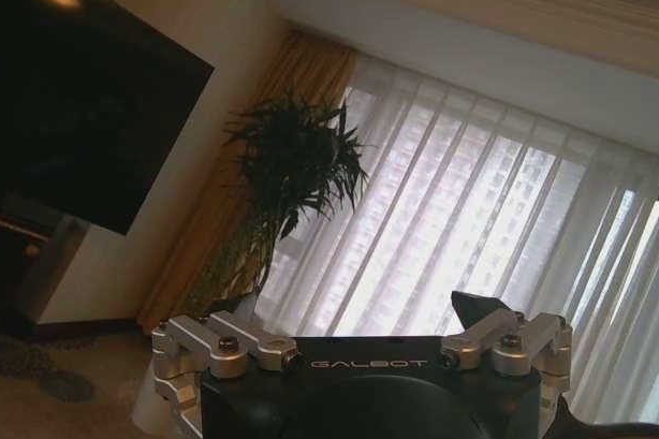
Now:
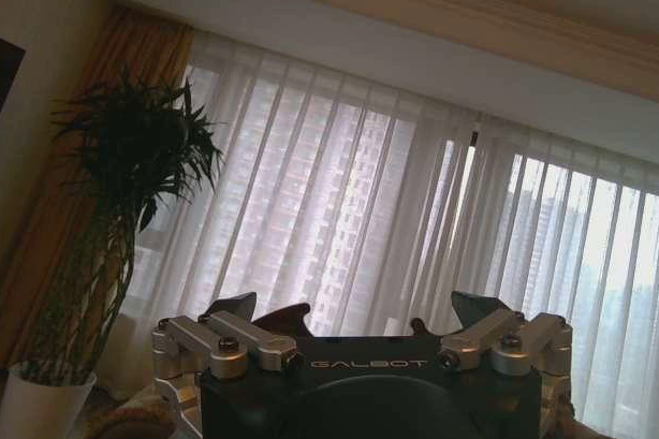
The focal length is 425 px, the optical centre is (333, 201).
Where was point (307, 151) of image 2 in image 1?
[454, 180]
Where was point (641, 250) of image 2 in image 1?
out of view
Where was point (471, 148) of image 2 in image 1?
[658, 203]
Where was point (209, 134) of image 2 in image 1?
[358, 155]
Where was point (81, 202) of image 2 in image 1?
[236, 203]
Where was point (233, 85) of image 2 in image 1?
[388, 108]
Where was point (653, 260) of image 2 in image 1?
out of view
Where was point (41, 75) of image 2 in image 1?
[223, 89]
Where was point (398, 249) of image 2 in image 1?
[545, 305]
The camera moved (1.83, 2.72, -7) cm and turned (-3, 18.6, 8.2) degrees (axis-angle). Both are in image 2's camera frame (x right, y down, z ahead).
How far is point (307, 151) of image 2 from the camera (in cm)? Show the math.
In image 1: (454, 180)
Lens distortion: small
With the camera's turn undone = (454, 180) rotated by (3, -18.6, -8.2) degrees = (308, 152)
Disparity in x = 308 − 307 = 1 px, too small to triangulate
Estimated depth ≈ 273.1 cm
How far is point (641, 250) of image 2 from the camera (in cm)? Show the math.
In image 1: out of view, so can't triangulate
Estimated depth ≈ 278.5 cm
